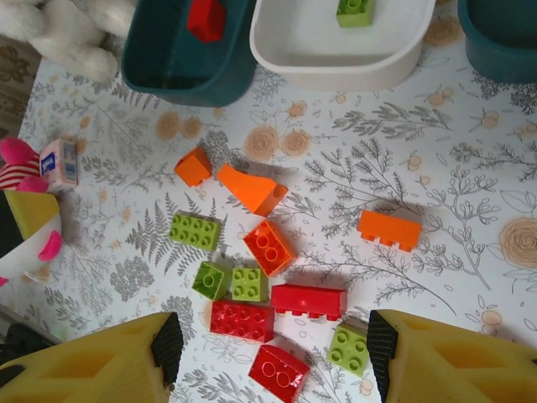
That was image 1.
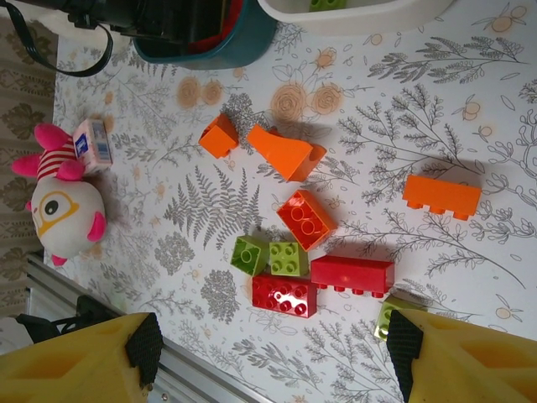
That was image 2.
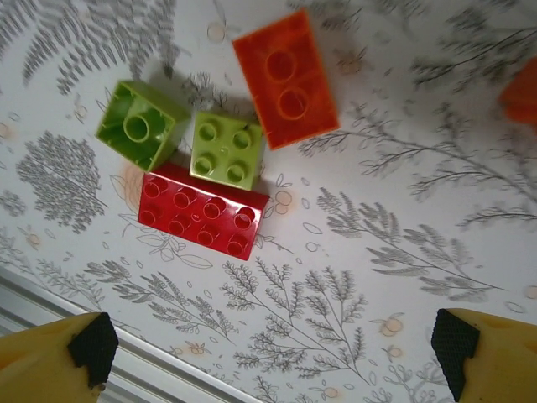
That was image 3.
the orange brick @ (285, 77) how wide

3.2 cm

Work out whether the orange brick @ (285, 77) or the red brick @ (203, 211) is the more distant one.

the red brick

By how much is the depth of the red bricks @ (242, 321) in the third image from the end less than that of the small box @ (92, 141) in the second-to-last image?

16.1 cm

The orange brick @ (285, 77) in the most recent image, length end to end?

4.8 cm

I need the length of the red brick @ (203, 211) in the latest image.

6.1 cm

